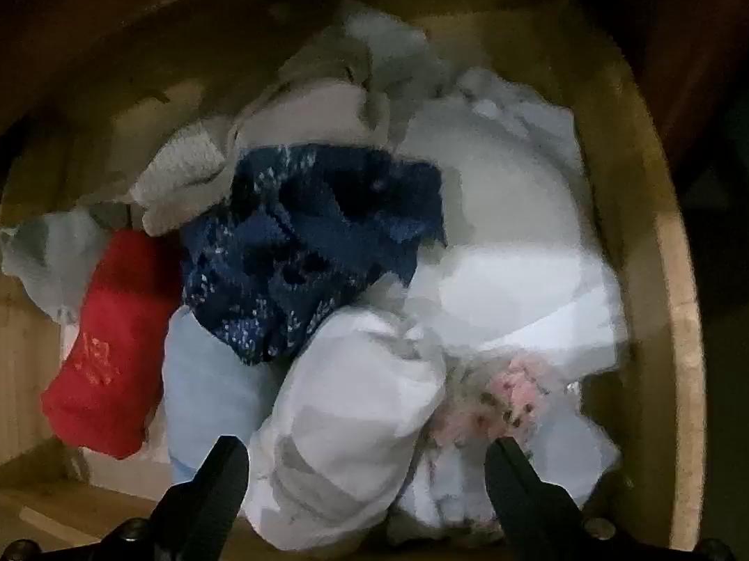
Query: With respect to the navy garment at column 311, row 225, what is the relative position of the white soft garment at column 331, row 454 along the camera's left/right, up/down and forward/back axes? Report lengths in inches.
Result: right: 0.1 inches, then down: 2.7 inches, then forward: 0.8 inches
Query: Hey, can you tell me if the white soft garment at column 331, row 454 is wider than 4.2 inches? True or false?
Result: false
Query: Toward which side of the frame must the white soft garment at column 331, row 454 be moved to get to the light blue cloth at column 214, row 394? Say left or right.
Result: left
Query: In the frame, which way do you look from the navy garment at column 311, row 225 to find the light blue cloth at column 214, row 394: down or up?
Result: down
Query: Measured from the camera, is the light blue cloth at column 214, row 394 farther or closer than the navy garment at column 311, row 225?
Result: farther
